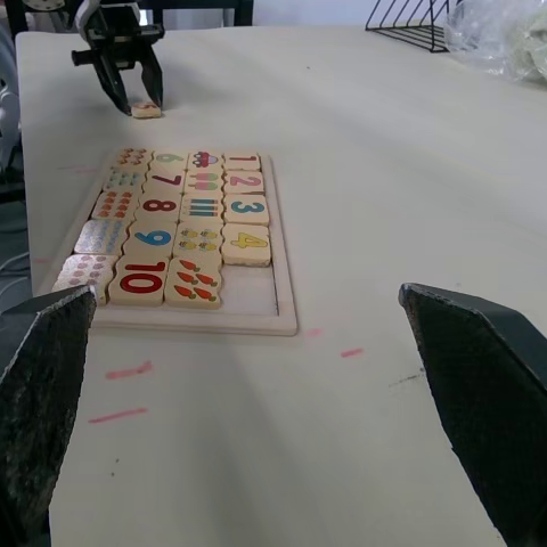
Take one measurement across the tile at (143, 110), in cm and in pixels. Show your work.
Actual size ≈ 2.8 cm
Opposite edges: (131, 110), (160, 110)
Size in the image = 160 - 131 = 29 px
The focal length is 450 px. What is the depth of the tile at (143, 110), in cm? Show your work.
Distance = focal length × actual size / size in the image = 450 × 2.8 / 29 = 43.4 cm
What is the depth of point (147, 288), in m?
0.235
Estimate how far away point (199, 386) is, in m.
0.190
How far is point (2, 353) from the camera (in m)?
0.066
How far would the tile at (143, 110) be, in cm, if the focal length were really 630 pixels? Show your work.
Distance = focal length × actual size / size in the image = 630 × 2.8 / 29 = 60.8 cm
